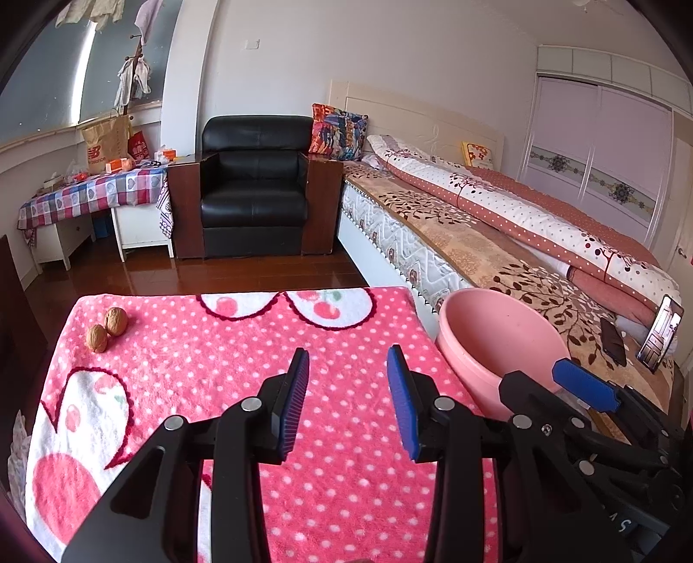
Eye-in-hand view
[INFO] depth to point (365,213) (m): 1.12
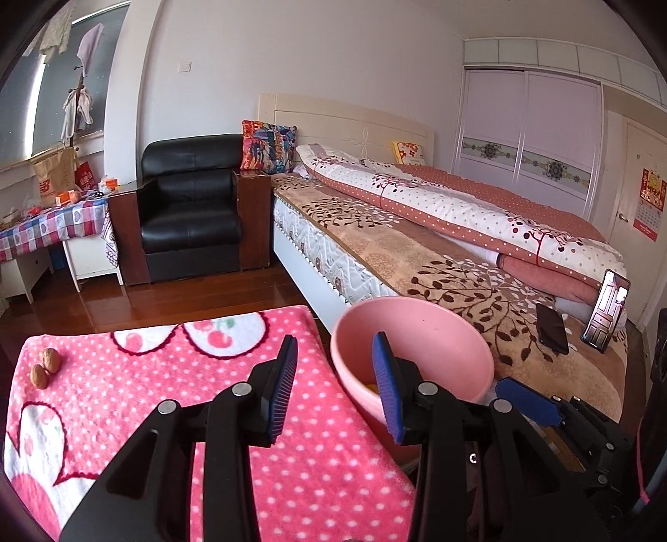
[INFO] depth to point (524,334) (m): 0.35
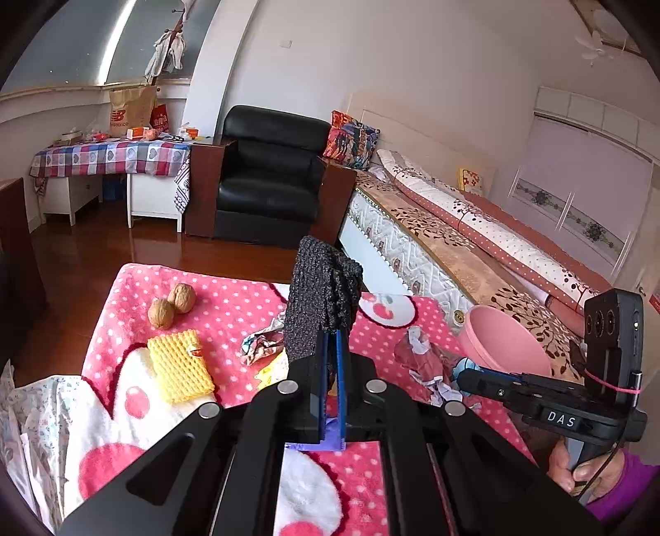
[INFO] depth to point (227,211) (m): 1.24
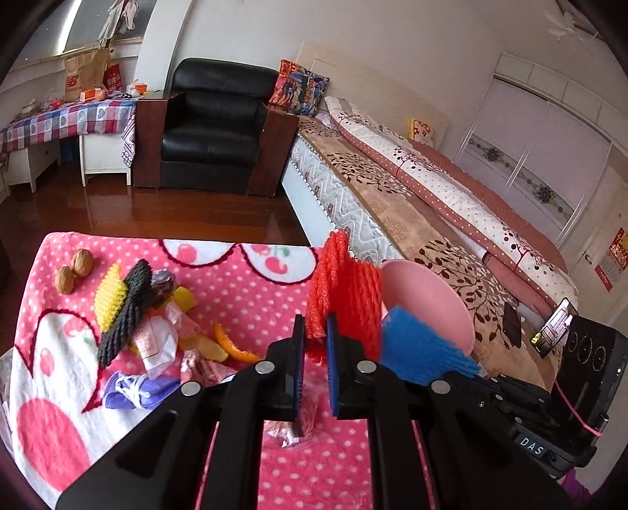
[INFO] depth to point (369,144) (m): 1.08
